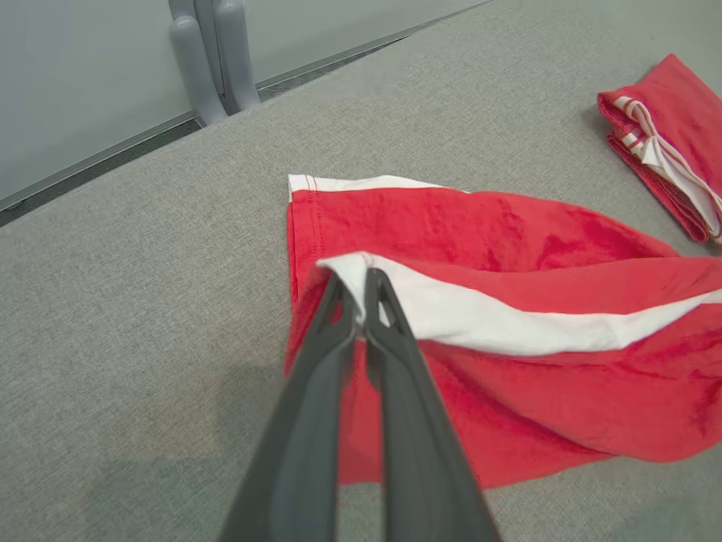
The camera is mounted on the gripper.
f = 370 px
### depth from camera for the spot at [480, 54]
[cm] Return JSON.
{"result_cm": 35.4}

### Depth to the spot at [7, 391], please. [cm] Return JSON.
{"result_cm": 16.8}

### Which is farther from the spot the photo was taken from, the spot at [715, 216] or the spot at [28, 231]? Return JSON.
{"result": "spot at [715, 216]"}

### Straight-line distance, the spot at [715, 216] to the spot at [480, 54] (cm)? Return JSON.
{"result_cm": 24.5}

### How far does the camera sit from the spot at [16, 378] (cm)? Return JSON.
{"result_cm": 17.0}

### If I'm looking through this camera, how far away is the spot at [488, 110] (cm)? Return JSON.
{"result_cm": 32.4}

### Tell me if the spot at [46, 493] is nearer to the camera than 30 cm. Return JSON.
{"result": true}

